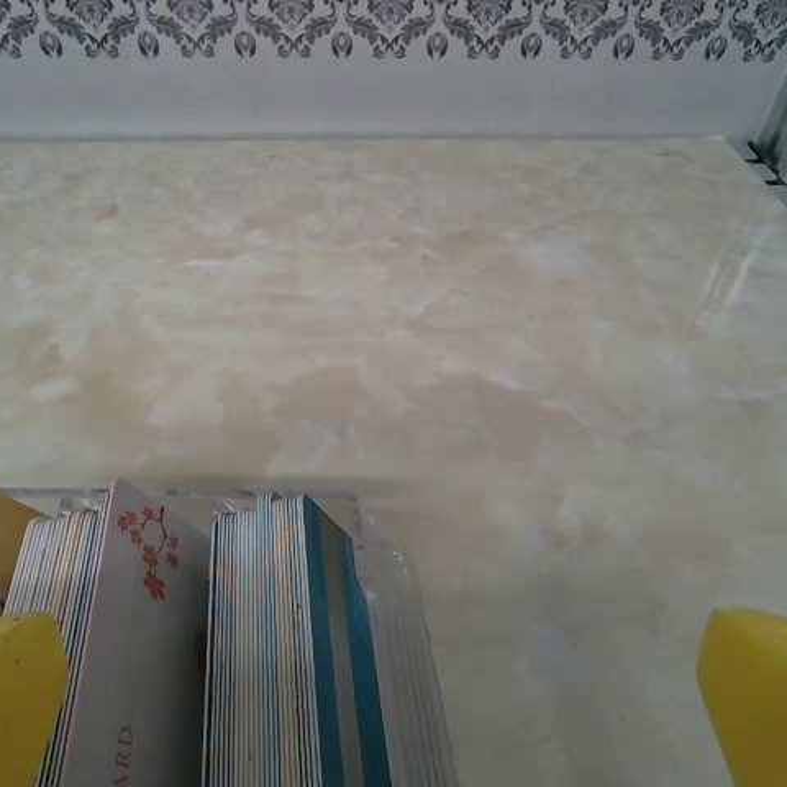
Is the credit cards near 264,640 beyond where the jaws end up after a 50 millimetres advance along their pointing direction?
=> no
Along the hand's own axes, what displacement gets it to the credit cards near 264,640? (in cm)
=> 2.3 centimetres to the left, 2.5 centimetres down, 2.5 centimetres forward
